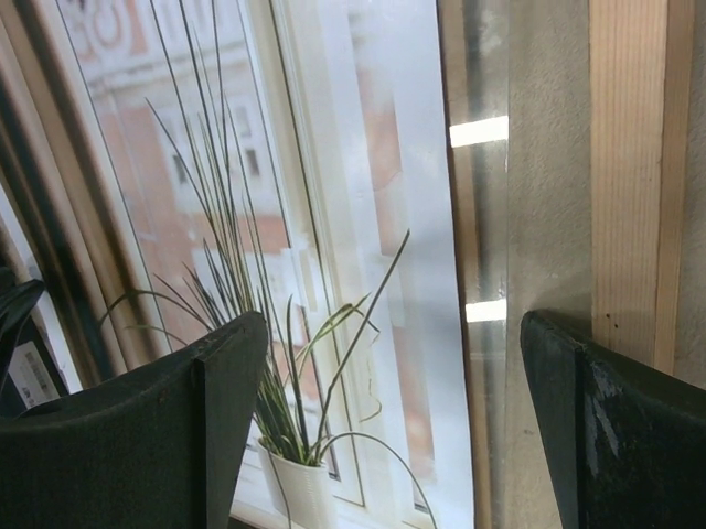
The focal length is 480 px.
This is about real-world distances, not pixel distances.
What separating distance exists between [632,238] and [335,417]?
145 millimetres

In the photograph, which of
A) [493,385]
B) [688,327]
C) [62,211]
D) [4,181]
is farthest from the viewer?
[4,181]

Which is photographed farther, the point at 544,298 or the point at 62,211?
the point at 62,211

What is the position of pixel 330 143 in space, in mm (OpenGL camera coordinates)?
(-7, 40, -162)

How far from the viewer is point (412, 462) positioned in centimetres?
19.3

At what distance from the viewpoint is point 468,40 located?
127 millimetres

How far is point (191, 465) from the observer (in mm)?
99

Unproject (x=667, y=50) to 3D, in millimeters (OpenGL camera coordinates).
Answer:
(63, 43, -90)

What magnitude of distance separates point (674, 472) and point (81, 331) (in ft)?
1.074

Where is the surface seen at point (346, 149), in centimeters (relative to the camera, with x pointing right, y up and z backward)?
(-0.2, 3.8, -15.9)

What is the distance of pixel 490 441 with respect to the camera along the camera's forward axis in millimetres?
170

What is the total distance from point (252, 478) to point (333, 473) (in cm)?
6.4

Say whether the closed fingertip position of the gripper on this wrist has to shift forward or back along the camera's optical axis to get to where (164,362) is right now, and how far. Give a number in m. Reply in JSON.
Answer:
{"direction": "back", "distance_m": 0.042}

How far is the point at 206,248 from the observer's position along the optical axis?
0.217 meters

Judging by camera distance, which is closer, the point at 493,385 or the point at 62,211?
the point at 493,385

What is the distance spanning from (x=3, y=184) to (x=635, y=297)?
33.5 centimetres

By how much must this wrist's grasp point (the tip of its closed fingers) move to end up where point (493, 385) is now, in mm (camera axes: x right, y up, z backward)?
(36, -24, -12)

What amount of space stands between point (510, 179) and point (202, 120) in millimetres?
120

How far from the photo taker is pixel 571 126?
0.396ft

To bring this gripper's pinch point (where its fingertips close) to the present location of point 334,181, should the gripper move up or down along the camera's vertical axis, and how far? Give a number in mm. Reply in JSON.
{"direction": "up", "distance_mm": 46}

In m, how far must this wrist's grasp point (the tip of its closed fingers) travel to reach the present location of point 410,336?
0.025

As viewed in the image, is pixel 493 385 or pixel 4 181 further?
pixel 4 181

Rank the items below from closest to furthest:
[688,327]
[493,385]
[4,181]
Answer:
1. [688,327]
2. [493,385]
3. [4,181]

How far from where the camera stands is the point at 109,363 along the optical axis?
306mm

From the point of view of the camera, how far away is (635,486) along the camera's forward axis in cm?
7.5

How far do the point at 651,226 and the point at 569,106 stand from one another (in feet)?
0.127

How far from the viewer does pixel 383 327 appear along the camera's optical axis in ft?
0.581
